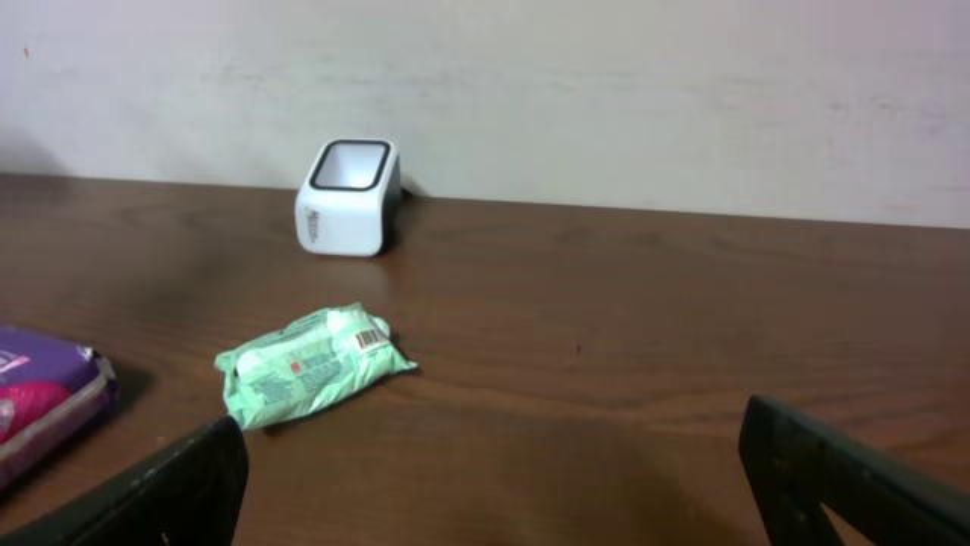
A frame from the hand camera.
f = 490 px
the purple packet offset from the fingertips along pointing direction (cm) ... 15.1
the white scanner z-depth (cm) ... 47.1
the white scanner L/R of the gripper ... left
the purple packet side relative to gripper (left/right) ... left
